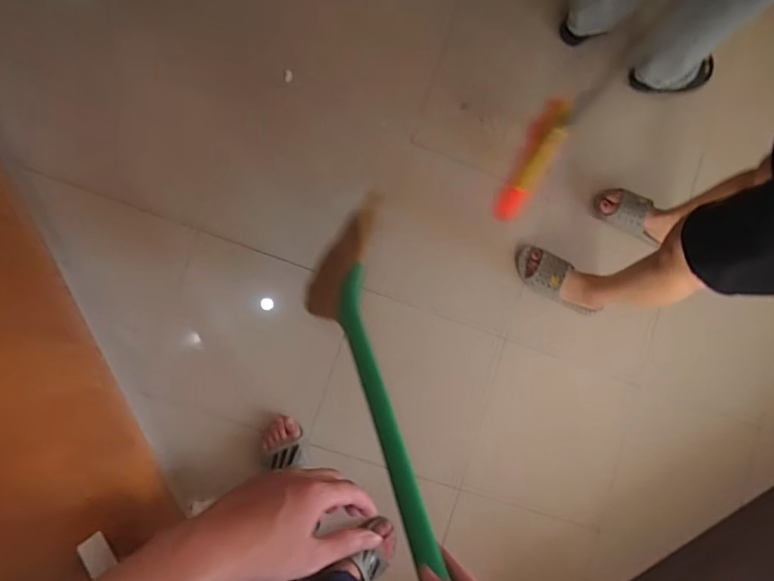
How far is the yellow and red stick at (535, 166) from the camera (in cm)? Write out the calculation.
Edge pixels: (564, 100), (501, 220)
True size ≈ 30.2 cm
Apparent size = sqrt((564 - 501)^2 + (220 - 100)^2) = 136 px
Focal length ≈ 530 px
Distance from the camera = focal length * true size / apparent size = 530 * 30.2 / 136 = 117.7 cm
